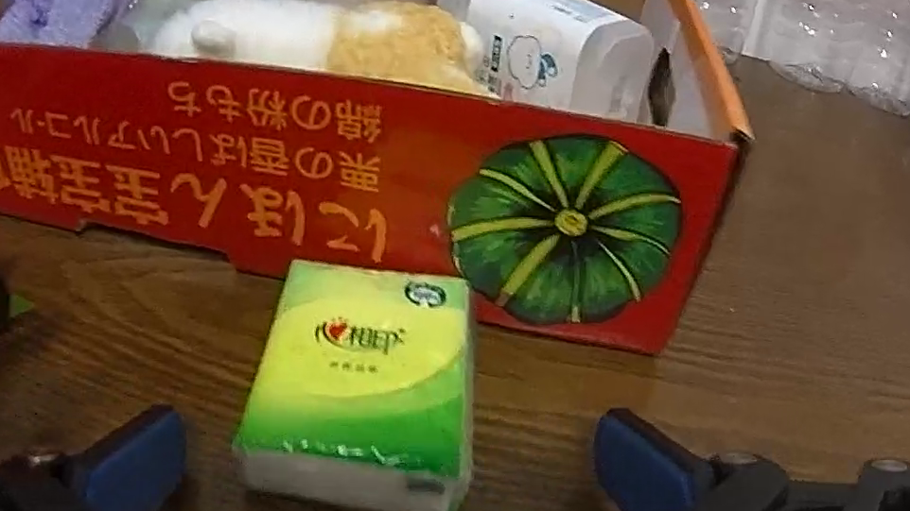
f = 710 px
the green tissue pack near column 358, row 405 aperture needed = 48 millimeters.
camera depth of the green tissue pack near column 358, row 405 = 149 millimeters.
